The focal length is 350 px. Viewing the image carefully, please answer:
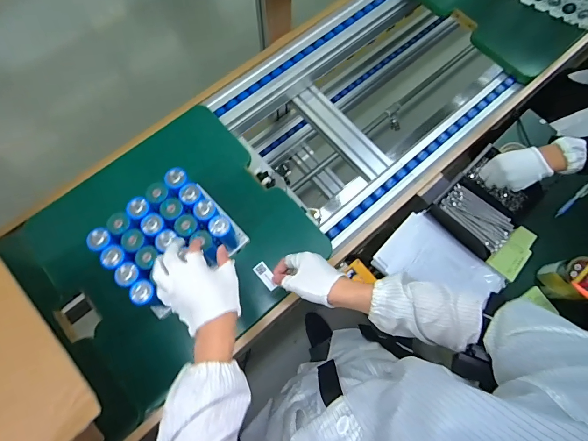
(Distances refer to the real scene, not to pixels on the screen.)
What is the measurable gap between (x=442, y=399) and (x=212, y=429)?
0.269 m

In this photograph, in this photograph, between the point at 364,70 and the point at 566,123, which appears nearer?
the point at 566,123

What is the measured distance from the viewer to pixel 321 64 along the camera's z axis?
1044mm

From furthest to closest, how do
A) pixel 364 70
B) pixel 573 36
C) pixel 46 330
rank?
pixel 364 70 → pixel 573 36 → pixel 46 330

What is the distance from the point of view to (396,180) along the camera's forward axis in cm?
87.5

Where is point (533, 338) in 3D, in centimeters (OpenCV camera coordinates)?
(26.5, 13.0, 38.9)

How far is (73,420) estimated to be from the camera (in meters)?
0.452

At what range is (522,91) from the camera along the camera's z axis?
95.9 cm

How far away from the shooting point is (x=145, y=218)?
2.098 feet

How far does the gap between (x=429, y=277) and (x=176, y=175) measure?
585mm

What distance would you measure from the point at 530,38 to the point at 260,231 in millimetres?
1002

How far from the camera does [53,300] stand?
0.755 meters

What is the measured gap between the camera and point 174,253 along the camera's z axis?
1.690 feet

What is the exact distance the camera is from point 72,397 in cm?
45.9

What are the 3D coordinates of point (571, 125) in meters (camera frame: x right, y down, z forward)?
(0.885, -0.302, 1.122)

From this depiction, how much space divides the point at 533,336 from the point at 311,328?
1.193 m

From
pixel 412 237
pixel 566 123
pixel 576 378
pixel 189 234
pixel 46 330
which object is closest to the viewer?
pixel 576 378

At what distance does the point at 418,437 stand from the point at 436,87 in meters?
1.828

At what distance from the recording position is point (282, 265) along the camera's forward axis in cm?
58.4

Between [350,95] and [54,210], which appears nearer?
[54,210]

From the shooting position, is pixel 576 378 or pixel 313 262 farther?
pixel 313 262

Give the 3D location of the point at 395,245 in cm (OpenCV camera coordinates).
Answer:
(23.1, 5.5, 79.9)

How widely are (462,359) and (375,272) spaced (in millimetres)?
339
